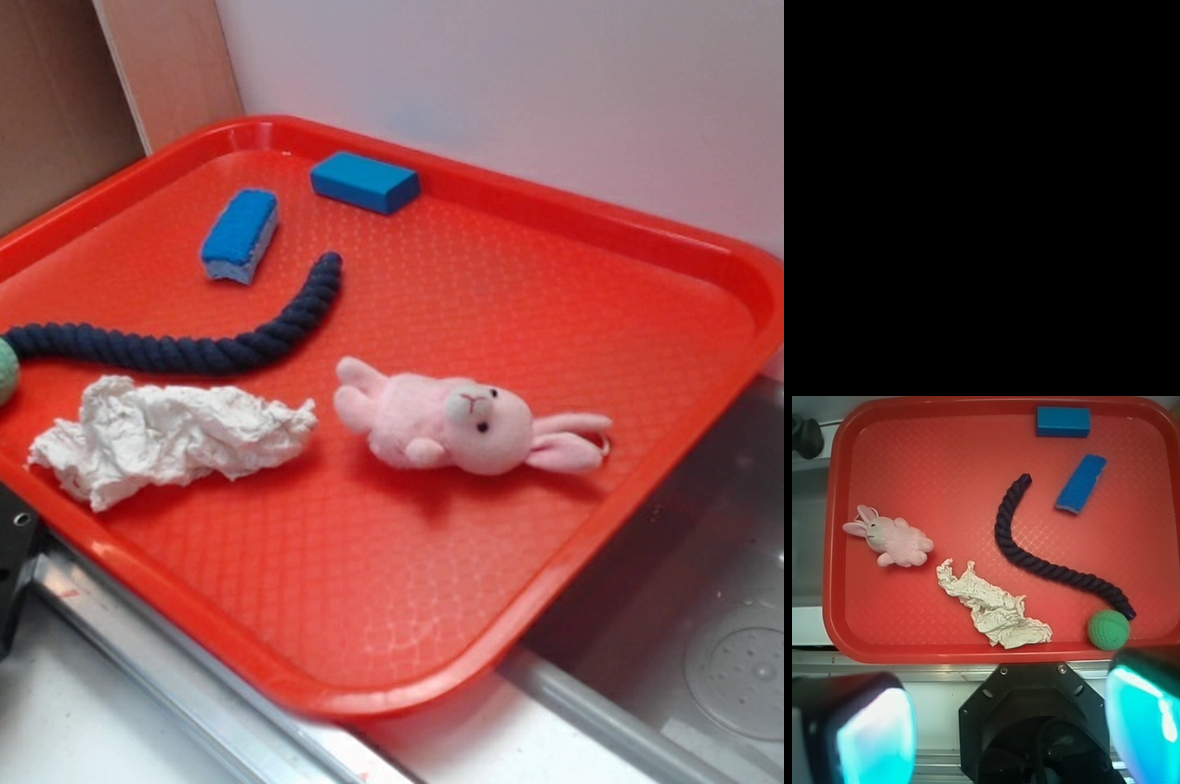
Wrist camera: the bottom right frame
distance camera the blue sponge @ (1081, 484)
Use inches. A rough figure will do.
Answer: Roughly 11in.
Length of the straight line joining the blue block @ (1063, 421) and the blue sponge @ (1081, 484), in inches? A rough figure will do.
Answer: The distance is about 3in.
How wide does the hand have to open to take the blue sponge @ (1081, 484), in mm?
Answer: Just about 27mm.
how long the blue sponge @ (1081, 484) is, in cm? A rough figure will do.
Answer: It's about 7cm long.
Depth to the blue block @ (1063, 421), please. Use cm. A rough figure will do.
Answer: Around 29cm.
